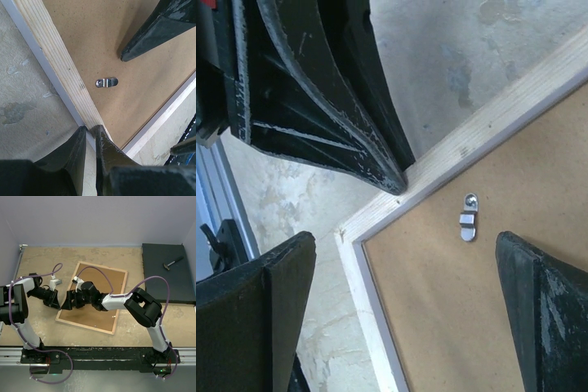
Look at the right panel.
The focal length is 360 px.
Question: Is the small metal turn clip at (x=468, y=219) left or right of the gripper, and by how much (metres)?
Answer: Close to 0.03 metres right.

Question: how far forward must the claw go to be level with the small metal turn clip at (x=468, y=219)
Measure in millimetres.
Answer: About 17 millimetres along the axis.

